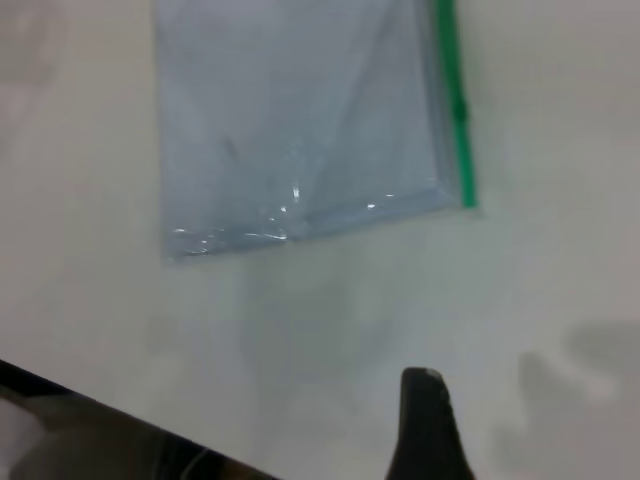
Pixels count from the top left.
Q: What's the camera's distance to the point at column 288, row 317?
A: 410 mm
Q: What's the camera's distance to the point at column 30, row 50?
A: 532 mm
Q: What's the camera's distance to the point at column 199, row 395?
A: 425 mm
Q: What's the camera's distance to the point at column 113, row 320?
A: 462 mm
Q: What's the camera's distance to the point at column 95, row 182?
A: 488 mm
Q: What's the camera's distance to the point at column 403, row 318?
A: 383 mm
